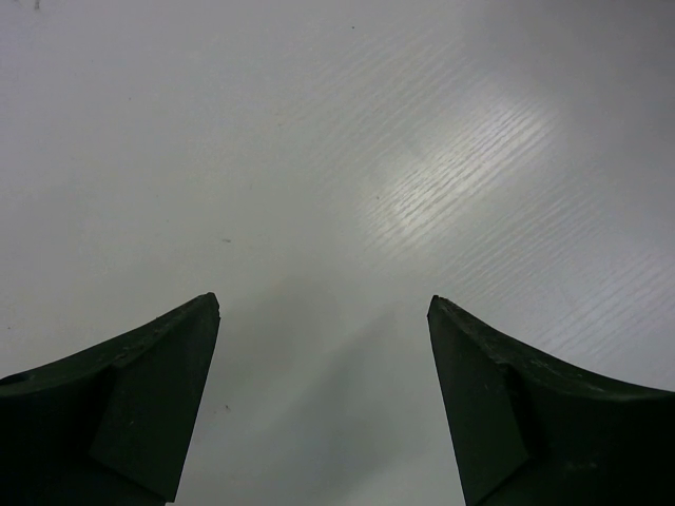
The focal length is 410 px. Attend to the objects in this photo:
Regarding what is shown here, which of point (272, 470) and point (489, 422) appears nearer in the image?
point (489, 422)

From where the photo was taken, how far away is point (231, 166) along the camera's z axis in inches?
9.18

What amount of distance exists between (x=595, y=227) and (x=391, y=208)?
0.113 metres

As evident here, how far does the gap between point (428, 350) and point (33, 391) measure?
7.55 inches

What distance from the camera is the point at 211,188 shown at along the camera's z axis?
9.18 inches

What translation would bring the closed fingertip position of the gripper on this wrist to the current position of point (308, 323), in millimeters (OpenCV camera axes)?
(-12, 20, 80)

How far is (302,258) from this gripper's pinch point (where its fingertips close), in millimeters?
84

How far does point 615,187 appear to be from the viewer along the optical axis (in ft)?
0.743

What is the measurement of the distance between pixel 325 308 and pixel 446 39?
0.546 feet

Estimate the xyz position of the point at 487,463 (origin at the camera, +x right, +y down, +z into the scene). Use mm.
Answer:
(32, 46, 90)

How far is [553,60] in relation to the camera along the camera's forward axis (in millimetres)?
230

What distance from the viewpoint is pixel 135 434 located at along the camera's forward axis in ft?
0.302

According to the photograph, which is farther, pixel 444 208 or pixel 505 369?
pixel 444 208

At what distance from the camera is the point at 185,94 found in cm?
23.6

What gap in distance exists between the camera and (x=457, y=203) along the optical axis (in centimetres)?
22.9

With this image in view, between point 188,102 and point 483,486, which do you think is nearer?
point 483,486

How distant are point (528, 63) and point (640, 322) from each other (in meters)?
0.156

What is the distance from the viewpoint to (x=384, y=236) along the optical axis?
0.752 ft

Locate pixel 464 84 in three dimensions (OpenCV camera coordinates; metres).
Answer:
(0.069, -0.095, 0.231)

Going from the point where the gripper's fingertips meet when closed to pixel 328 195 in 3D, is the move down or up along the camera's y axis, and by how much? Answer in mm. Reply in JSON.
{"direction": "up", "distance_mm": 51}

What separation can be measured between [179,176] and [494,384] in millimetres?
206

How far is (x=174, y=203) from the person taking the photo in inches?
9.19

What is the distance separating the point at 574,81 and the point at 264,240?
19.5 centimetres

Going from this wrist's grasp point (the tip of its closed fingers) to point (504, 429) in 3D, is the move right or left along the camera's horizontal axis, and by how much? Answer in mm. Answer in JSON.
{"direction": "right", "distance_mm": 39}

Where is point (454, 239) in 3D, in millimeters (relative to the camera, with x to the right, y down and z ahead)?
(62, -8, 228)
